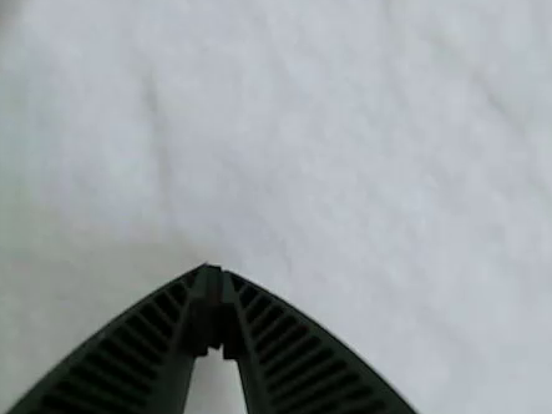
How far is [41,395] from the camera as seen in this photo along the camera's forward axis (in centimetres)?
8.7

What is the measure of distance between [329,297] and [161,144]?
56 mm

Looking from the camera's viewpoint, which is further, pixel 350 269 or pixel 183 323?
pixel 350 269

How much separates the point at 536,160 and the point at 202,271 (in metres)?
0.080

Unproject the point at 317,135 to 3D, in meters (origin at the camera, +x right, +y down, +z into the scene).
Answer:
(0.010, -0.017, 0.136)

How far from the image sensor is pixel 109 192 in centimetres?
13.9

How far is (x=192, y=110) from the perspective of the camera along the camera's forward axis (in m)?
0.138

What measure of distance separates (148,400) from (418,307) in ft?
0.229

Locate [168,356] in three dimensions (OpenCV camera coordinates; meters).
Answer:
(-0.019, 0.026, 0.099)

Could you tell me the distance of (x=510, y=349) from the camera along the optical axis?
0.132 metres

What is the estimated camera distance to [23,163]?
0.141 meters

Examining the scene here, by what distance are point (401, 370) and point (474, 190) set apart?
0.149 feet

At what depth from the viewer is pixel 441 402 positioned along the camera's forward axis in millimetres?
133

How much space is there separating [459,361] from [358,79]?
70 millimetres

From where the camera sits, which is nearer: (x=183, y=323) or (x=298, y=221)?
(x=183, y=323)

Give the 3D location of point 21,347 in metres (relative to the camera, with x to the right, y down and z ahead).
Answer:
(-0.064, 0.035, 0.140)

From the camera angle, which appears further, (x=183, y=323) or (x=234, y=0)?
(x=234, y=0)

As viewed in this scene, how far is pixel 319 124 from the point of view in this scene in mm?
136

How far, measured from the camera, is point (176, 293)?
0.391 ft

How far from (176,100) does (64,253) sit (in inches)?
1.88

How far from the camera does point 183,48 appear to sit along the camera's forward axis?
0.453ft
